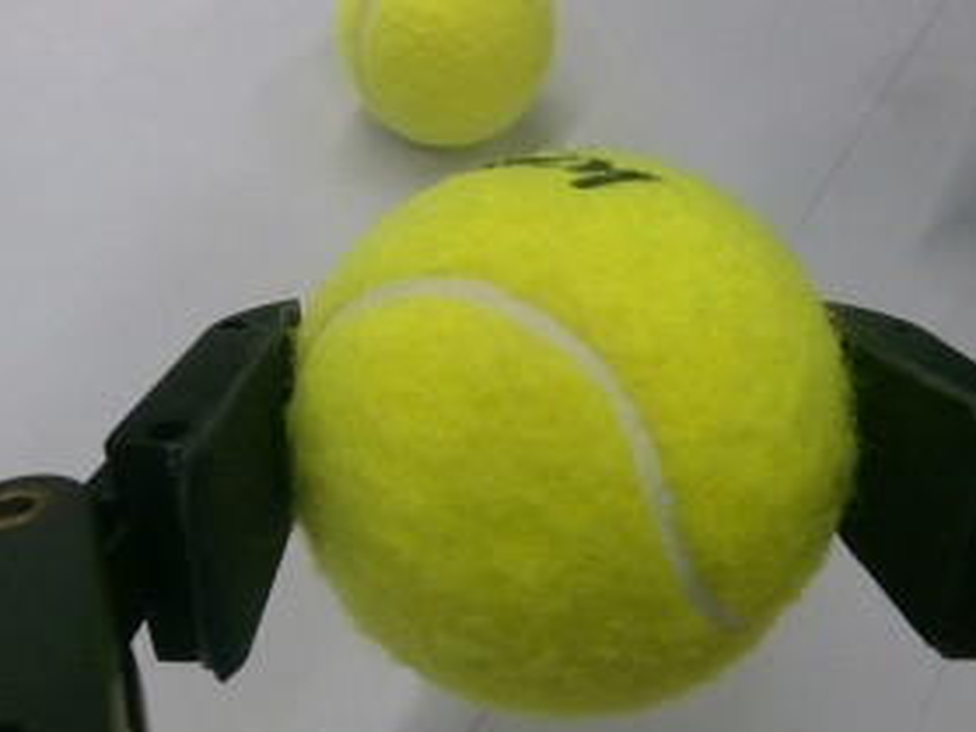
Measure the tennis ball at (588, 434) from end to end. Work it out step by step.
Physical size ≈ 6.8 cm
Edge pixels: (292, 434), (851, 434)
Apparent size = 851 - 292 = 559 px
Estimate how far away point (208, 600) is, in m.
0.08
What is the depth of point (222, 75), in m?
0.26
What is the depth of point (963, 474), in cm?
8.0
